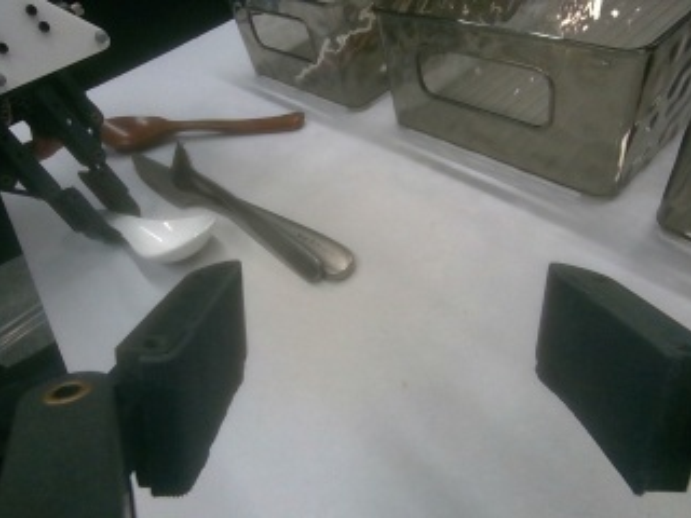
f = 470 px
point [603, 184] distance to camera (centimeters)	22.3
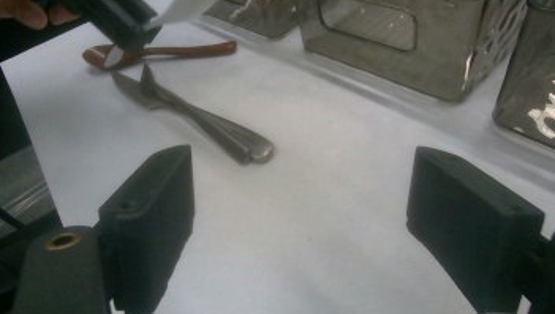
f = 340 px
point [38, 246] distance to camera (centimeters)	6.2
